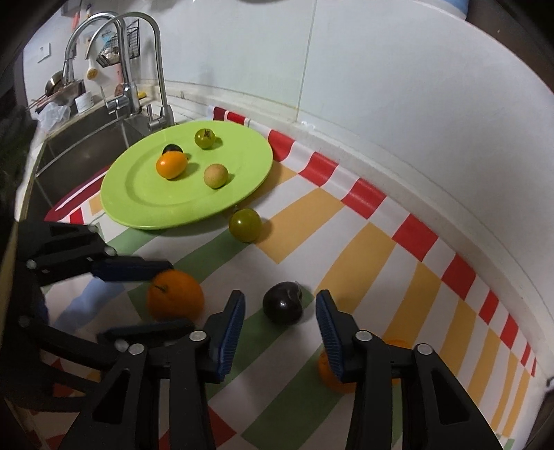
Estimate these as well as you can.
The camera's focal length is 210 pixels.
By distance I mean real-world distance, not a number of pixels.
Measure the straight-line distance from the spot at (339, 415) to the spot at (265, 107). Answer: 364 mm
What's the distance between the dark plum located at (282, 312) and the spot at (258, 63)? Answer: 315 mm
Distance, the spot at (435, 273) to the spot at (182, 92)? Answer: 558 mm
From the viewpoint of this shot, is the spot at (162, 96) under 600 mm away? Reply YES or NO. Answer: YES
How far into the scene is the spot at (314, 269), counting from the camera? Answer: 177 mm
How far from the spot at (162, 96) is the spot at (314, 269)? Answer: 369 mm
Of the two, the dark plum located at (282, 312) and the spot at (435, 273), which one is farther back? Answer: the spot at (435, 273)
